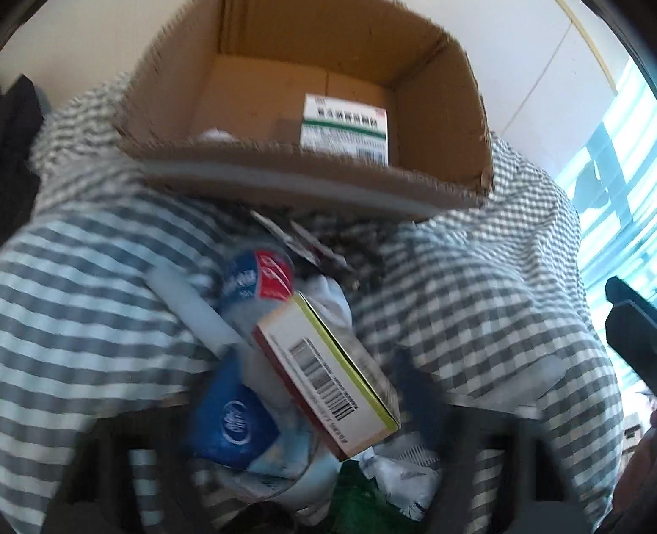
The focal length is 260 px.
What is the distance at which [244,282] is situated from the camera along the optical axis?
0.530ft

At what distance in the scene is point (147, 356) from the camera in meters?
0.104

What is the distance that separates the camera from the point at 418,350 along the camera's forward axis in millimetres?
173

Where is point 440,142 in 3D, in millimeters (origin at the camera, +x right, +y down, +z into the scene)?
(110, -122, 218)

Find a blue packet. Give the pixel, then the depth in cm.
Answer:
(234, 423), 11.0 cm

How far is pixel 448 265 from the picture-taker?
20.6cm

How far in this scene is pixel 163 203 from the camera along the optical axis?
0.531ft

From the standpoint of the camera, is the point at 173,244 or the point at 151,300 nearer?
the point at 151,300

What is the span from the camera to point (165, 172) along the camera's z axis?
0.134 m

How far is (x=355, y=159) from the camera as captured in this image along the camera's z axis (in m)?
0.131

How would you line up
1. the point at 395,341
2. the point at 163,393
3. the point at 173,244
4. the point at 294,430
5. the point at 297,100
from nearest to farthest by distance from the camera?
the point at 163,393, the point at 294,430, the point at 173,244, the point at 395,341, the point at 297,100

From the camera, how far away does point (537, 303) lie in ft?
0.534

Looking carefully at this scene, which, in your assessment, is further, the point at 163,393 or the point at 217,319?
the point at 217,319

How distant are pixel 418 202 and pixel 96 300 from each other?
0.711 ft

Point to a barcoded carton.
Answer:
[325, 372]

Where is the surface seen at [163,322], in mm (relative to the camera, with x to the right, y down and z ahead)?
(-94, 31, 125)

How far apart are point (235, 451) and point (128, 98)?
204 mm

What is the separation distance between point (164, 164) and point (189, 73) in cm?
12.8

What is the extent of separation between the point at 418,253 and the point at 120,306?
9.12 inches
